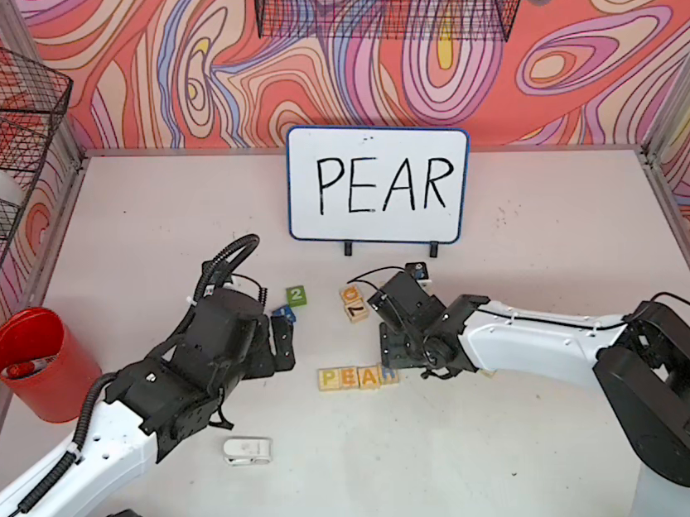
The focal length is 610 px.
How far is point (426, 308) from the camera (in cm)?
74.4
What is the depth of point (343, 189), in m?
1.020
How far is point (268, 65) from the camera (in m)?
1.116
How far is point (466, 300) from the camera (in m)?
0.704
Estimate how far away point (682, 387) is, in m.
0.515
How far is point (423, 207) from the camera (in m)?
1.035
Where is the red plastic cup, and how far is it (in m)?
(41, 363), 0.847 m
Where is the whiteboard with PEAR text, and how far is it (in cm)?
(347, 184), 101.9 cm
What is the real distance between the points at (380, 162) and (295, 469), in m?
0.484
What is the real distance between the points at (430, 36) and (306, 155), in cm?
32.1
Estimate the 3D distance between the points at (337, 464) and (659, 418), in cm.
49.1
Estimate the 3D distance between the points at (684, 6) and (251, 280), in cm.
87.4
